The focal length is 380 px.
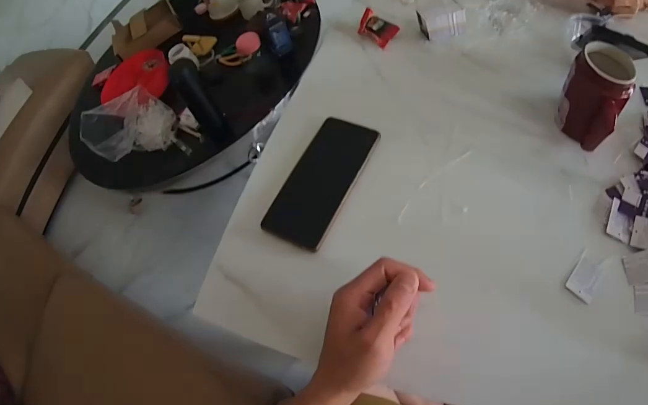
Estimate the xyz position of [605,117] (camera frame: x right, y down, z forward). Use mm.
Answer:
(304, -98, 326)

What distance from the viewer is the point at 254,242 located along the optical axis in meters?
0.416

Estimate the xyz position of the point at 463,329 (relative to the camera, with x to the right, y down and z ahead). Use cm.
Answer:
(14.0, 13.1, 35.4)

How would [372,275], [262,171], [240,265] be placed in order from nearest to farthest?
[372,275] → [240,265] → [262,171]

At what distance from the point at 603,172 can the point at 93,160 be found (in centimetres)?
250.2

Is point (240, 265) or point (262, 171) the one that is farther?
point (262, 171)

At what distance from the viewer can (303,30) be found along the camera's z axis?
3.582 feet

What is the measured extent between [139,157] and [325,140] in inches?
91.26

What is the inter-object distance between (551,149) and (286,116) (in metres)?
0.342

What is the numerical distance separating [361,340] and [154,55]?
1.276 m

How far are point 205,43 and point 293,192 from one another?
0.902 m

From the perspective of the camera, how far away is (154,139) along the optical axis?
0.926 metres

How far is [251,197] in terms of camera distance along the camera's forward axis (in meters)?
0.442

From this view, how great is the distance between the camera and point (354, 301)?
0.291m

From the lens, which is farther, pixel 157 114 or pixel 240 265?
pixel 157 114

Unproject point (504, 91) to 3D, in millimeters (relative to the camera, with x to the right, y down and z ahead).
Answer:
(239, -154, 458)

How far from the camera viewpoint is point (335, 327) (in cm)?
30.2

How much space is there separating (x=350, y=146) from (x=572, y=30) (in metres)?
0.371

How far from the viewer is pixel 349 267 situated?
0.382 meters

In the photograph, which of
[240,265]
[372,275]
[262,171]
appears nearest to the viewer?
[372,275]

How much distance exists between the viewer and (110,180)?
2184mm

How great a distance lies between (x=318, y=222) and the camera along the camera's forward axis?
0.408 meters
